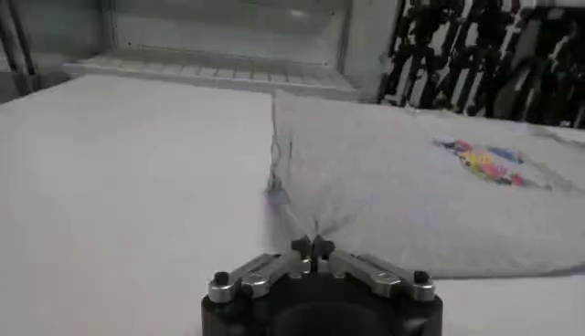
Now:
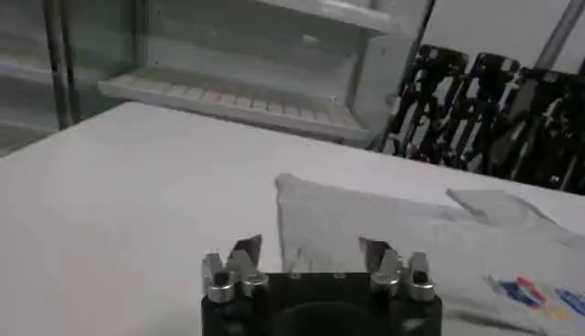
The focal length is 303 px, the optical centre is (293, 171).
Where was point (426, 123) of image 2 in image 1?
[424, 76]
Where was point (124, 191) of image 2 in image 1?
[72, 163]
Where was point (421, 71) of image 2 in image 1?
[415, 21]
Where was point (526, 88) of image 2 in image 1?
[528, 30]
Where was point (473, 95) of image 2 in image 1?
[472, 43]
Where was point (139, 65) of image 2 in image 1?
[109, 47]
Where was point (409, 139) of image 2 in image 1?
[407, 96]
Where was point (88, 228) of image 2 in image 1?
[17, 207]
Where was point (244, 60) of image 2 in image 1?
[223, 31]
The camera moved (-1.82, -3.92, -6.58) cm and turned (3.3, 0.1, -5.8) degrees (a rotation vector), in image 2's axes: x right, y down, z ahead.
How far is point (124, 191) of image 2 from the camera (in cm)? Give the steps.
Match in image 1: (72, 163)
Lens distortion: small
Corrected for the turn = (72, 163) rotated by (-3.3, -0.1, 5.8) degrees = (73, 158)
Disparity in x = 73 - 124 = -51 px
Pixels from centre = 73 - 293 = -220 px
Depth = (focal length × move right - pixels from centre × move ahead) / disparity = (303 × (-1.82) - (-220) × (-6.58)) / (-51) = (-551.46 - 1447.6) / (-51) = -1999.06 / (-51) = 39.2 cm
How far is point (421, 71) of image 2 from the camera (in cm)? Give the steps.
Match in image 1: (415, 21)
Lens distortion: small
Corrected for the turn = (415, 21) rotated by (-3.3, -0.1, 5.8) degrees = (425, 55)
Disparity in y = 55 - 71 = -16 px
Pixels from centre = 55 - 171 = -116 px
Depth = (focal length × move down - pixels from centre × move ahead) / disparity = (303 × (-3.92) - (-116) × (-6.58)) / (-16) = (-1187.76 - 763.28) / (-16) = -1951.04 / (-16) = 121.9 cm
